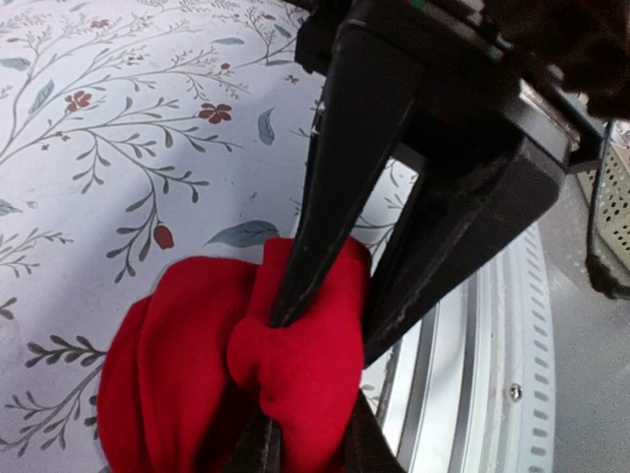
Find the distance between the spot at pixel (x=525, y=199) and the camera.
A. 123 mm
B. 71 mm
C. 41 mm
B
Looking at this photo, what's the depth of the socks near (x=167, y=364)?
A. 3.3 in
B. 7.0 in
A
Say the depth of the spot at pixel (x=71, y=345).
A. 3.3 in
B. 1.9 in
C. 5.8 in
A
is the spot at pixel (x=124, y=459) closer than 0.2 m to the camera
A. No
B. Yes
B
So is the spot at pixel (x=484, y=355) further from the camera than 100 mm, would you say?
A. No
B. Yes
B
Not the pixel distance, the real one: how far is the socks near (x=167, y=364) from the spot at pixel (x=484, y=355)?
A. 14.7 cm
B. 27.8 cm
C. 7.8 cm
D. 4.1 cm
A
